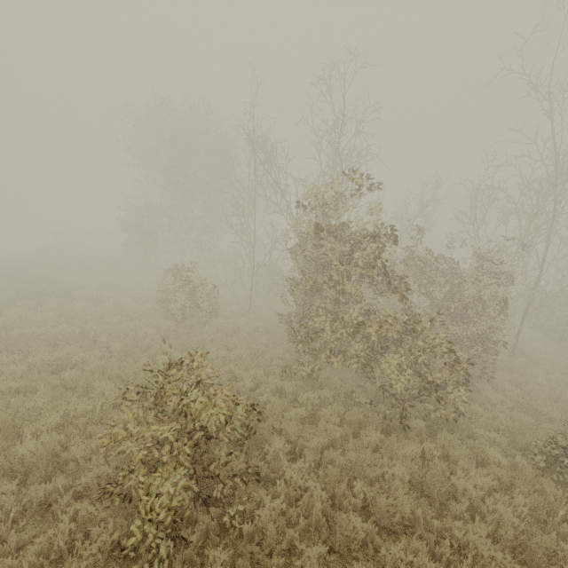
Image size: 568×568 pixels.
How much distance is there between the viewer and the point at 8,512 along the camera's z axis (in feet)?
13.6

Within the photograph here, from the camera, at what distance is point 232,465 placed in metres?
5.12

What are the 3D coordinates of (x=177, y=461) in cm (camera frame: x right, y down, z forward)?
(-163, 272, 436)

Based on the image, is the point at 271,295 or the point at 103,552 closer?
the point at 103,552

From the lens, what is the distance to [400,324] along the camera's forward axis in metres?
7.37

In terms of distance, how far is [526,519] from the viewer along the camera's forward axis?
16.2 feet

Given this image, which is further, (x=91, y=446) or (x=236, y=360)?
(x=236, y=360)

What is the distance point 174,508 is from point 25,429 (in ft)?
13.3

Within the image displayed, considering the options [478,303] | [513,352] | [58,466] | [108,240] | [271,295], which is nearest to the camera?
[58,466]

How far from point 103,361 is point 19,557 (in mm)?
5142

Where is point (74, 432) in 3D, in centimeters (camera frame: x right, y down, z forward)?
(-458, 324, 620)

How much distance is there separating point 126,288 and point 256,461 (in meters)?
15.9

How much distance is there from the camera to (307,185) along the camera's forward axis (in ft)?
24.7

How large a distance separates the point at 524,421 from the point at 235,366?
869 cm

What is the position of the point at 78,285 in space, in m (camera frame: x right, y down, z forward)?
(-13.46, 0.09, 18.61)

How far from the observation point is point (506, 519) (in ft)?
16.2

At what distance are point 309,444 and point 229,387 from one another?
298cm

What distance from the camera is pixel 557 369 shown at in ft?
42.5

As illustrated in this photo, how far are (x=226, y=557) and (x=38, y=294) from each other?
17.7 metres

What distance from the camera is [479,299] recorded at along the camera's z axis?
10.0 metres

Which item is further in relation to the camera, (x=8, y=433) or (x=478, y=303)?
(x=478, y=303)

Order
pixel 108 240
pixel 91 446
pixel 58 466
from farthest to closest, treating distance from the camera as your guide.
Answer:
pixel 108 240
pixel 91 446
pixel 58 466
